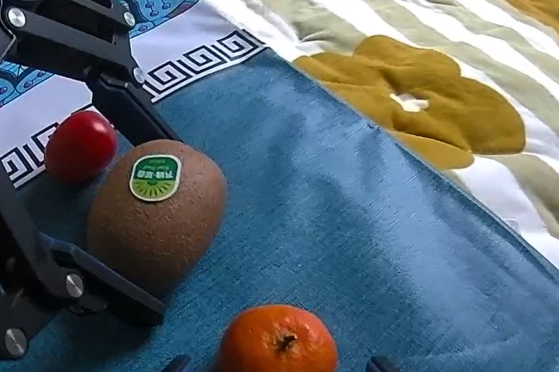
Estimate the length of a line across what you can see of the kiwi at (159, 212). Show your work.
True size ≈ 4.8 cm
Edge pixels: (106, 176), (209, 246)
Size in the image = √((209 - 106)² + (246 - 176)²) = 125 px
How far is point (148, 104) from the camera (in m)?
0.184
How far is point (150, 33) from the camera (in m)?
0.271
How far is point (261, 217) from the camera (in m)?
0.207
